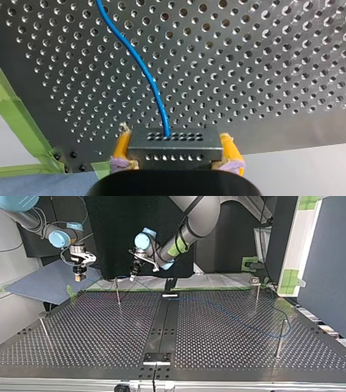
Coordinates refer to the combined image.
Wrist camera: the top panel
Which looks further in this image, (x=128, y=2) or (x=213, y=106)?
(x=213, y=106)

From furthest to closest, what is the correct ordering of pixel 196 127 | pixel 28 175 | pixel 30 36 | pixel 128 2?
pixel 28 175 → pixel 196 127 → pixel 30 36 → pixel 128 2

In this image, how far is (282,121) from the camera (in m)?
0.346

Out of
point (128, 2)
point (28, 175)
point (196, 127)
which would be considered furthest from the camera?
point (28, 175)

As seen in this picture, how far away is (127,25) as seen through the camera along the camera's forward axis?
0.289 metres

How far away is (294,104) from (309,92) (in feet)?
0.071

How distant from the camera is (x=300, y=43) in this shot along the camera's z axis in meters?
0.285

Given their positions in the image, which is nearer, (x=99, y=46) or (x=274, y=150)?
(x=99, y=46)

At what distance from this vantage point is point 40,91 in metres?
0.344

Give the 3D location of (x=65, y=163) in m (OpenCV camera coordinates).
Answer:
(-0.171, 0.104, 0.421)

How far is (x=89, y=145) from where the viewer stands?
1.299 ft

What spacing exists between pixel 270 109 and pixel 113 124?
21.2 cm

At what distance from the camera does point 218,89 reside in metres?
0.328

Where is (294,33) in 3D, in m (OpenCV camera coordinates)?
(0.127, -0.067, 0.280)

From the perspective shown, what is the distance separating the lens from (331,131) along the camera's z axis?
0.350 m

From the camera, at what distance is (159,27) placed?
288 millimetres

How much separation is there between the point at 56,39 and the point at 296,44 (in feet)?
0.870

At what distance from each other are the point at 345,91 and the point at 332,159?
120 mm

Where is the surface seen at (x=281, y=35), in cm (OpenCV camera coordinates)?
(11.4, -6.6, 28.2)

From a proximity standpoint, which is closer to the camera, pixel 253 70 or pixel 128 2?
pixel 128 2

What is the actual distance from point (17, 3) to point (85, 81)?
108 millimetres

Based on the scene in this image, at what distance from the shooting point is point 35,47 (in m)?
0.310

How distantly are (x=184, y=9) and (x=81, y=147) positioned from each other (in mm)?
256
